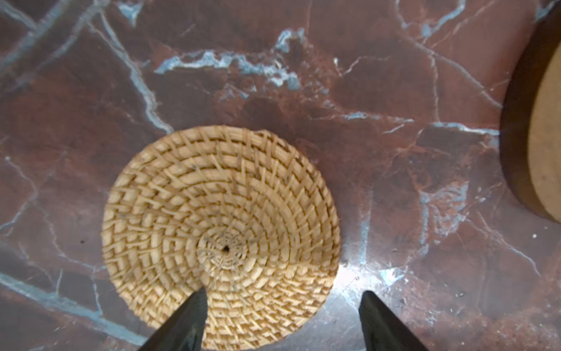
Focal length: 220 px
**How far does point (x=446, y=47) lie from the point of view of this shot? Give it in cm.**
Approximately 8.7 cm.

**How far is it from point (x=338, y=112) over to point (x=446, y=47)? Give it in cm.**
Approximately 4.9 cm.

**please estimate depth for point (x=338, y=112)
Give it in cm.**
Approximately 9.0 cm.

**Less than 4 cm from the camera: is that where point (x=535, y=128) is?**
No.

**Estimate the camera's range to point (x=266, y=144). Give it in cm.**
Approximately 8.7 cm.

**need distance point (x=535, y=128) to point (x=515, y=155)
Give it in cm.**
Approximately 1.2 cm.

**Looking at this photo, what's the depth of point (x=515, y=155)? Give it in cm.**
Approximately 9.2 cm.

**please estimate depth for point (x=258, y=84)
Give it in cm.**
Approximately 8.7 cm.

